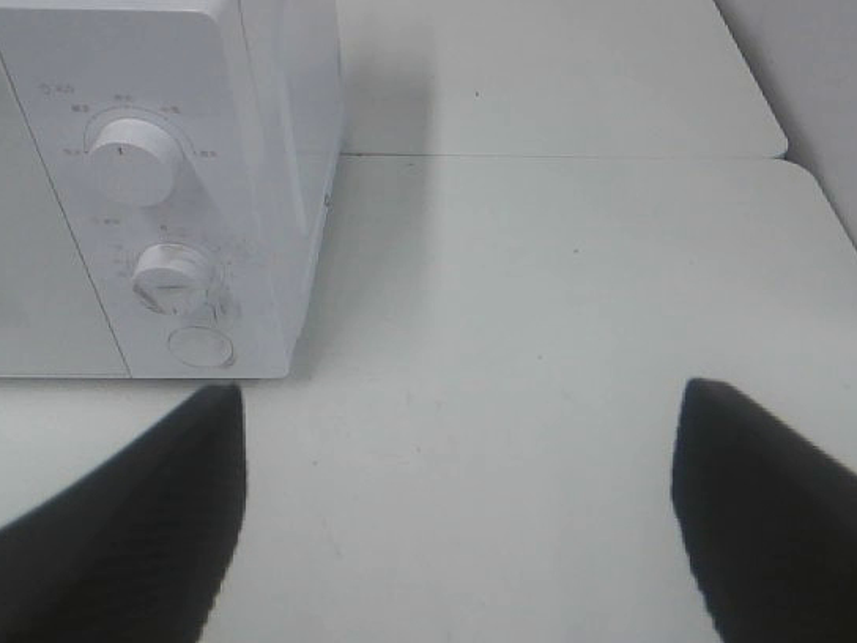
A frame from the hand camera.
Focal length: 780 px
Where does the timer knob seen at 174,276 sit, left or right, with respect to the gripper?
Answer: left
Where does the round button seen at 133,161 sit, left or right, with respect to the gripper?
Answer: left
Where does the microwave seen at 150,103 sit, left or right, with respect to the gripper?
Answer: left
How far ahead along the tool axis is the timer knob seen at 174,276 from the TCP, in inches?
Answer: 10.0
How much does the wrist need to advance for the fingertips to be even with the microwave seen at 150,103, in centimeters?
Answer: 23.8
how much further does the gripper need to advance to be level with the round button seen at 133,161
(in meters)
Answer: 0.230
